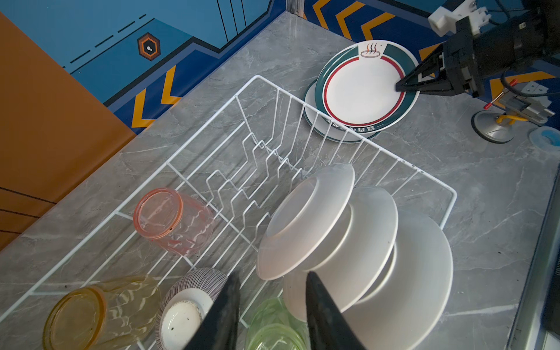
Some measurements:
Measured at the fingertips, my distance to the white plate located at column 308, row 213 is 13 cm.
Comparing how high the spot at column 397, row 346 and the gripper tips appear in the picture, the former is lower.
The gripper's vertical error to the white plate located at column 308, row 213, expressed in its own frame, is 5 cm down.
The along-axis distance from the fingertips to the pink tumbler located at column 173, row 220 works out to 13 cm.
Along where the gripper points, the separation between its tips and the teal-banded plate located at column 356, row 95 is 35 cm.
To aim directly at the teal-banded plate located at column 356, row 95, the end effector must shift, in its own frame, up.
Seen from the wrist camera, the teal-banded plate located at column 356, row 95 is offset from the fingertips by 17 cm right.
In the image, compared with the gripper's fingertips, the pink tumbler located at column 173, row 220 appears higher.
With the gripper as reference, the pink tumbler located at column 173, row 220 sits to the left.
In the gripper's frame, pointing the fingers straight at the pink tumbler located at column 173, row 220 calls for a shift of 12 cm left and 7 cm down.
